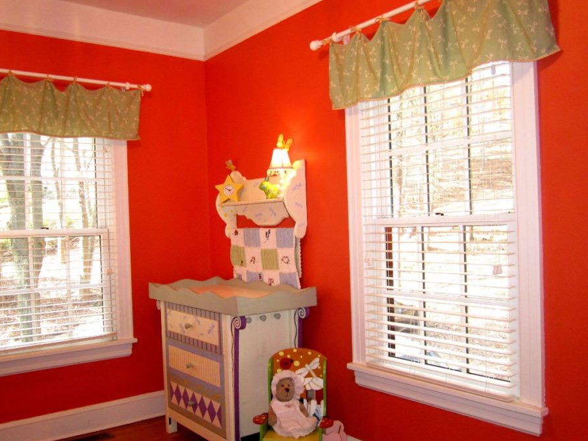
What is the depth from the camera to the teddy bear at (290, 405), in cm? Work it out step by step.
Opposite edges: (291, 370), (291, 438)
True size parallel to the image plane ≈ 31.9 cm
Size in pixels = 438 - 370 = 68 px
Focal length ≈ 560 px
Distance = focal length · true size / size in pixels = 560 · 31.9 / 68 = 262.7 cm
